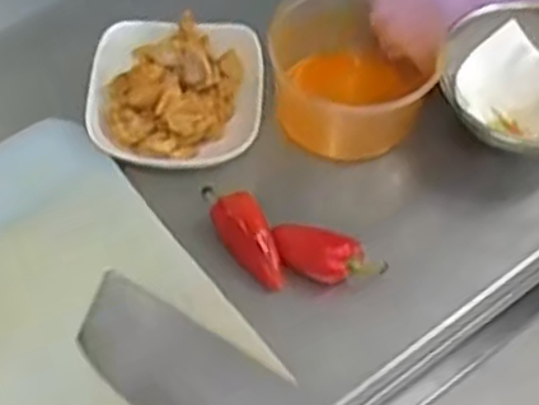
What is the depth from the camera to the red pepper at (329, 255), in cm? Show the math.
Edges: (272, 235), (387, 267)
Actual span across the line of sight ≈ 9.7 cm
Span in the image = √((387 − 272)² + (267 − 235)²) = 119 px
Focal length ≈ 870 px
Distance = focal length × actual span ÷ span in the image = 870 × 9.7 ÷ 119 = 70.9 cm
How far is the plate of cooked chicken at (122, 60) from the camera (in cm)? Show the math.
Edges: (86, 95), (264, 94)
Actual span across the line of sight ≈ 15.5 cm
Span in the image = √((264 − 86)² + (95 − 94)²) = 178 px
Distance = focal length × actual span ÷ span in the image = 870 × 15.5 ÷ 178 = 75.8 cm
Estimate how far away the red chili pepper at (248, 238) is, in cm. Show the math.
Edges: (225, 194), (274, 291)
Actual span across the line of sight ≈ 8.9 cm
Span in the image = √((274 − 225)² + (291 − 194)²) = 109 px
Distance = focal length × actual span ÷ span in the image = 870 × 8.9 ÷ 109 = 71.0 cm
